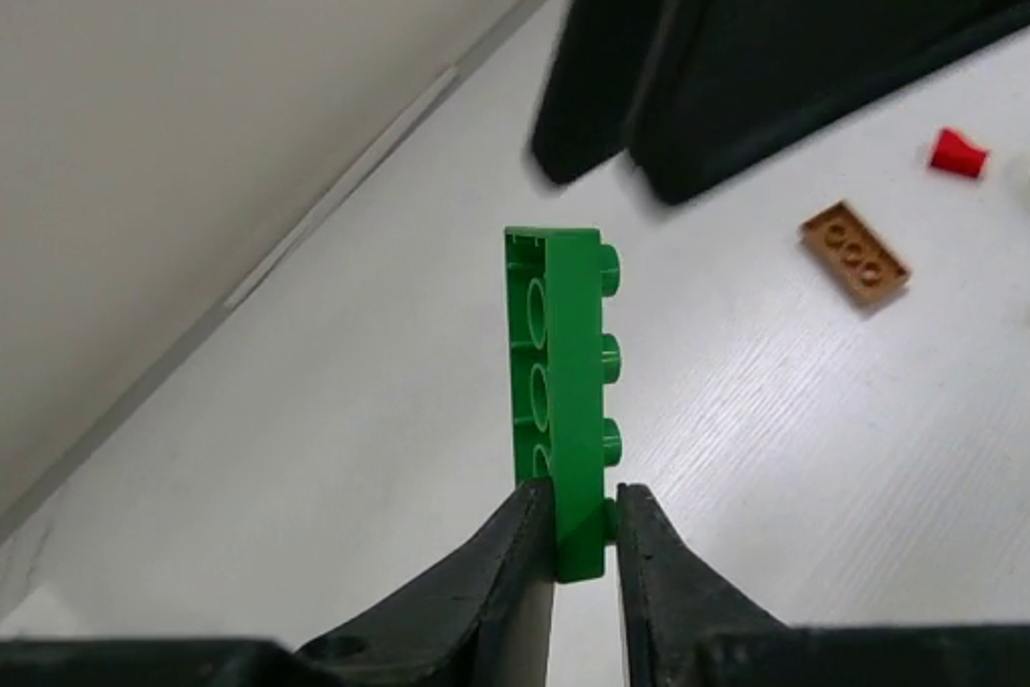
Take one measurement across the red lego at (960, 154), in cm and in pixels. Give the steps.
Real size ≈ 3.1 cm
Endpoints: (935, 146), (985, 162)
Size in pixels = √((985 - 935)² + (162 - 146)²) = 52 px
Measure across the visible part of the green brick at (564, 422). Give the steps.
Real size ≈ 6.2 cm
Endpoints: (562, 228), (566, 580)
Size in pixels = √((566 - 562)² + (580 - 228)²) = 352 px
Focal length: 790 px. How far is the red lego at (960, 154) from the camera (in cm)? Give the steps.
Depth = focal length · real size / size in pixels = 790 · 3.1 / 52 = 47.1 cm
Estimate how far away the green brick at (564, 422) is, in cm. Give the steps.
Depth = focal length · real size / size in pixels = 790 · 6.2 / 352 = 13.9 cm
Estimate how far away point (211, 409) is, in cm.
49.5
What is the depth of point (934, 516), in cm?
40.9
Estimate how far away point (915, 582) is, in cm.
39.7
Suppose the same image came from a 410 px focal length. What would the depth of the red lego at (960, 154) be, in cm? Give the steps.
Depth = focal length · real size / size in pixels = 410 · 3.1 / 52 = 24.4 cm
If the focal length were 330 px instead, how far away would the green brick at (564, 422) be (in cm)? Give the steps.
Depth = focal length · real size / size in pixels = 330 · 6.2 / 352 = 5.8 cm
